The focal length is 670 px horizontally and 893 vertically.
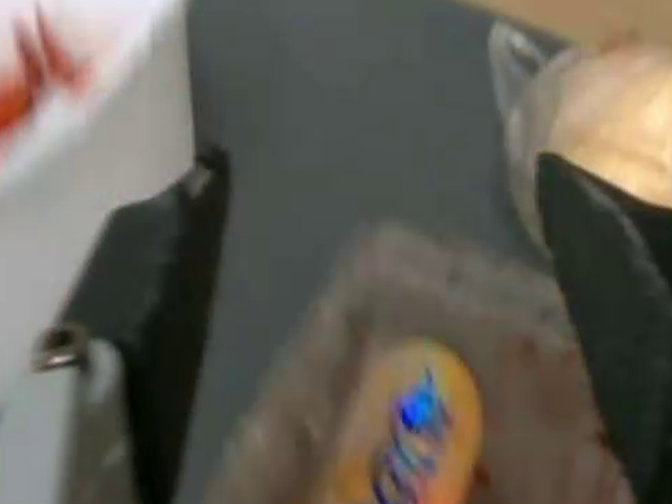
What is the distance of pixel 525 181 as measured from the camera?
10.54 inches

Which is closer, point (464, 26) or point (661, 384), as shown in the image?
point (661, 384)

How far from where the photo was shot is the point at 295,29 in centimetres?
39.5

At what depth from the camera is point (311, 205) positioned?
314 mm

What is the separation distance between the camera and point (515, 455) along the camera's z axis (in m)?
0.229

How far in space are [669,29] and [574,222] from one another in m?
0.279

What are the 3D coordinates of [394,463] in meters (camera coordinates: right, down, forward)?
(0.018, 0.047, 0.203)

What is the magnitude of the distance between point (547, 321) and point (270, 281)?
116 mm

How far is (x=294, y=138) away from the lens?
34.0cm

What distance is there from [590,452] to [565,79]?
10.5 centimetres

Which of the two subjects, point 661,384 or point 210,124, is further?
point 210,124

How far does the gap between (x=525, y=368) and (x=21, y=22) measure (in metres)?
0.305

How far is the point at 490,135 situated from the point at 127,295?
0.848 ft

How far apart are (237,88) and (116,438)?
30.3 centimetres

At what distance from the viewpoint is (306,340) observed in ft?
0.889

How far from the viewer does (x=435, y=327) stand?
265 millimetres

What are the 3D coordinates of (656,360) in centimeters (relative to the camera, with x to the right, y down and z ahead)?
(4.3, 1.1, 8.9)

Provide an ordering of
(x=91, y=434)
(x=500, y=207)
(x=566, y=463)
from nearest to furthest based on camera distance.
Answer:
(x=91, y=434), (x=566, y=463), (x=500, y=207)

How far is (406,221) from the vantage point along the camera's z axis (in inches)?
11.81

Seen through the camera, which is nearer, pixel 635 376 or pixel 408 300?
pixel 635 376

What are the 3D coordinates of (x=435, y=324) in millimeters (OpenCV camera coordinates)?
(40, 21, 266)

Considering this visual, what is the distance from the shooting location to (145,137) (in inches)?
10.57

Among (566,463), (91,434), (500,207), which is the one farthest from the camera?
(500,207)
